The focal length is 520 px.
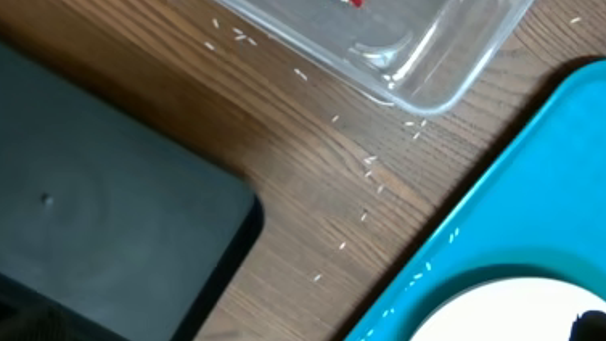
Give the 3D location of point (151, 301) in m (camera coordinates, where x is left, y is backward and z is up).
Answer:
(0.108, -0.383, -0.094)

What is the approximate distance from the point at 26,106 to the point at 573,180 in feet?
1.244

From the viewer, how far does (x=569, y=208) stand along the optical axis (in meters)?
0.369

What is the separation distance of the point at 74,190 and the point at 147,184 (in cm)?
4.9

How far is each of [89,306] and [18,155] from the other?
0.384ft

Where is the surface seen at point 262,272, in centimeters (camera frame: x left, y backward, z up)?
(2.8, -38.2, -7.3)

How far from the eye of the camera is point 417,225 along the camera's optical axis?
1.228ft

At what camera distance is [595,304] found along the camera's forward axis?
0.378 metres

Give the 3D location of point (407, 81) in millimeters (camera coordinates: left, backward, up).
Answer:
(-71, -348, 60)

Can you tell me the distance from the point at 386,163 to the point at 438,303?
0.369ft

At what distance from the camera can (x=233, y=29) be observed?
34.3 centimetres

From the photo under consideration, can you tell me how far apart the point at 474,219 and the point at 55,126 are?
0.296 metres

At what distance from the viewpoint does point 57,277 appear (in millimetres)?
378

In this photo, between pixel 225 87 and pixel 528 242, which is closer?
pixel 225 87

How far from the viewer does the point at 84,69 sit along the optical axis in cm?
34.9

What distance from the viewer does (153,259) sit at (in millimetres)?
375

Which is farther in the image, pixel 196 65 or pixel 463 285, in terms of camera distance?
pixel 463 285

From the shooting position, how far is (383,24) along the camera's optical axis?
0.338 metres

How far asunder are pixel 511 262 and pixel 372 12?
0.676ft

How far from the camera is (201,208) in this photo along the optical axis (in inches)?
14.47
